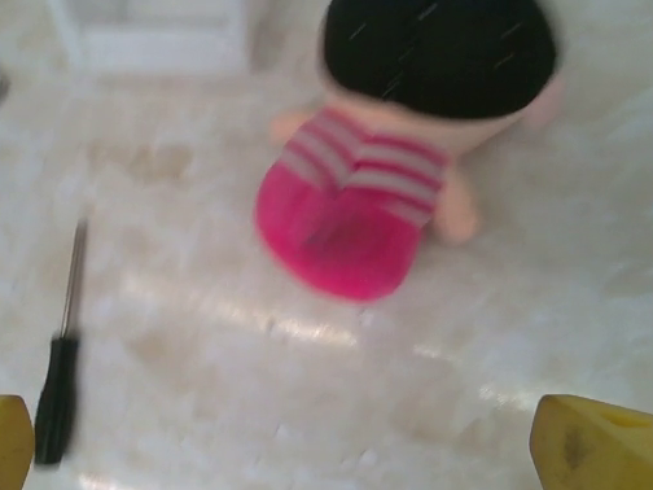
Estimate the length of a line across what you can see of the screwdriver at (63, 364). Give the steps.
Real span: about 14.0 cm
Edge pixels: (47, 465), (86, 231)
Apparent span = sqrt((86 - 47)^2 + (465 - 231)^2) = 237 px
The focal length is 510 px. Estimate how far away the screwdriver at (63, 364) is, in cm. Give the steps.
Depth = focal length * real span / apparent span = 510 * 14.0 / 237 = 30.1 cm
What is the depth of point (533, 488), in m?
0.25
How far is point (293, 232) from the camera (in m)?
0.24
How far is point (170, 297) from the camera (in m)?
0.31
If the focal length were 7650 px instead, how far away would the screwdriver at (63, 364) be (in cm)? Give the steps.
Depth = focal length * real span / apparent span = 7650 * 14.0 / 237 = 451.9 cm
